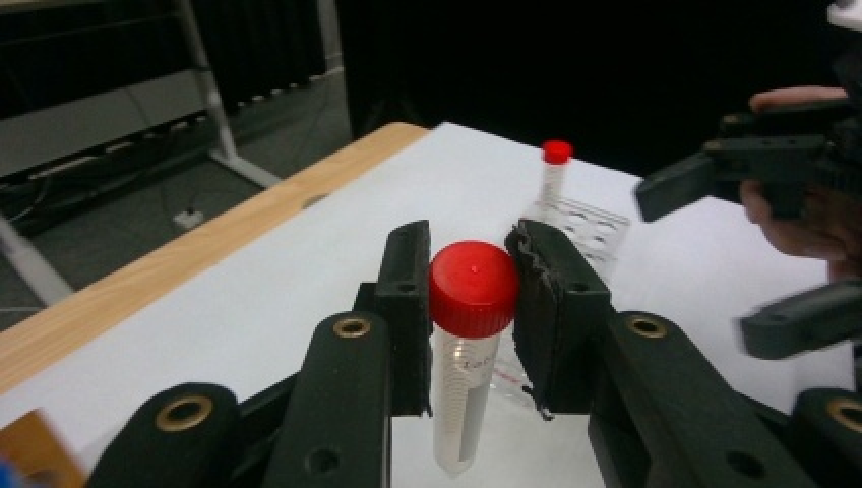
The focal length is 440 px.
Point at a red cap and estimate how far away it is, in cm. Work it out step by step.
Pixel: (474, 273)
Edges: (473, 240), (473, 336)
Size in the image = 336 - 240 = 96 px
True size ≈ 2.0 cm
Depth = focal length · true size / size in the image = 440 · 2.0 / 96 = 9.2 cm
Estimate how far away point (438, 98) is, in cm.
131.8
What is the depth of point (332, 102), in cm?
234.3
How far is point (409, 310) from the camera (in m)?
0.074
